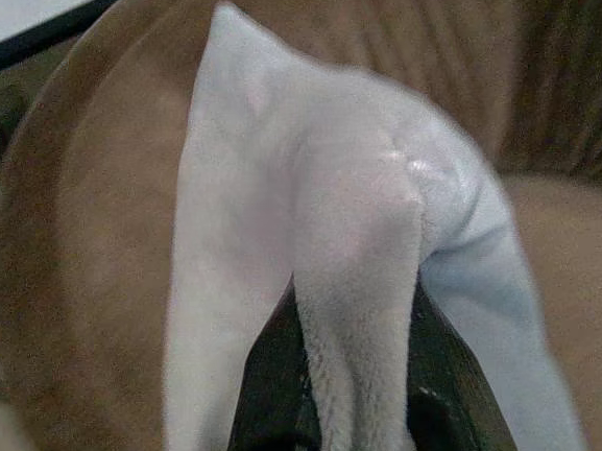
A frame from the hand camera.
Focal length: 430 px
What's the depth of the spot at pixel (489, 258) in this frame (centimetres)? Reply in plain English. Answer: Looking through the camera, the spot at pixel (489, 258) is about 10.1 centimetres away.
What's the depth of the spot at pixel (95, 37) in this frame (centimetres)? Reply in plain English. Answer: Looking through the camera, the spot at pixel (95, 37) is about 36.2 centimetres away.
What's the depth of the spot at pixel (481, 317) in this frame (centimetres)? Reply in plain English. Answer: Looking through the camera, the spot at pixel (481, 317) is about 10.3 centimetres away.
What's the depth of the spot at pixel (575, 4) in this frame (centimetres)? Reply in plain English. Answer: Looking through the camera, the spot at pixel (575, 4) is about 44.0 centimetres away.
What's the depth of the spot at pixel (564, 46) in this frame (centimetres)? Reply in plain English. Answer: Looking through the camera, the spot at pixel (564, 46) is about 45.9 centimetres away.
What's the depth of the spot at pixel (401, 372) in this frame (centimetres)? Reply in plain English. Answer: Looking through the camera, the spot at pixel (401, 372) is about 5.8 centimetres away.
